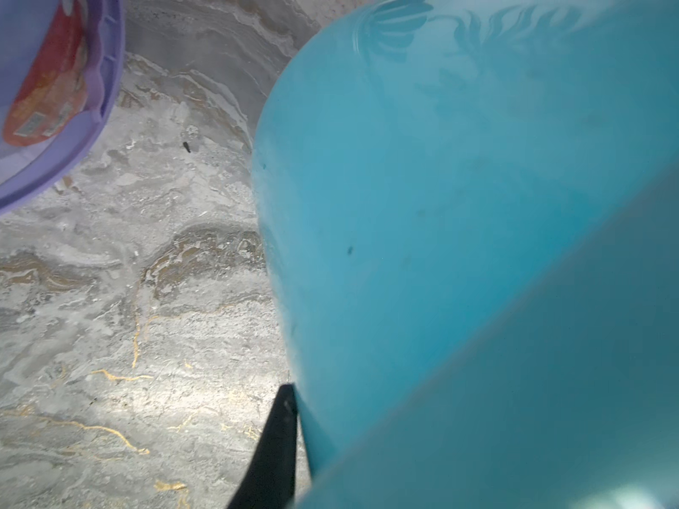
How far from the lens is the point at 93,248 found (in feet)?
0.662

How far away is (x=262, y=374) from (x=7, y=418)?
188mm

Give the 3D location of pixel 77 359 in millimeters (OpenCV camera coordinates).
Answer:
(-202, 76, 203)

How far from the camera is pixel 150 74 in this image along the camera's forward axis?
206 mm

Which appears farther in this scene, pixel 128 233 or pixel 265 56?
pixel 265 56

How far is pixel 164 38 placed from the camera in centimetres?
20.7

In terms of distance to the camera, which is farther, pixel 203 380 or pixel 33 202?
pixel 203 380

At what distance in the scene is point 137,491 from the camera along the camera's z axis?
235 millimetres

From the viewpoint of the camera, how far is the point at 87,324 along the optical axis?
0.672ft

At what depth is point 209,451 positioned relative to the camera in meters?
0.266

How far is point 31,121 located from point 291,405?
15.9cm

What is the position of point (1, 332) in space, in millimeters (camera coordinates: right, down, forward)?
(-237, 52, 179)

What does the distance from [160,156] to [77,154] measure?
0.309 feet

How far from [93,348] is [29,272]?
6.8cm

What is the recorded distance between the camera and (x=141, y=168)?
0.212 m

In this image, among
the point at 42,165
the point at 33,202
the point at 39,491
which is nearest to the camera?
the point at 42,165

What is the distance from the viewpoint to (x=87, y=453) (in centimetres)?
21.4

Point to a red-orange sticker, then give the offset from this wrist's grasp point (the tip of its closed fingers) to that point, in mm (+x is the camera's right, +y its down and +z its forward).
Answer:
[41, 88], offset (-118, -114, 11)
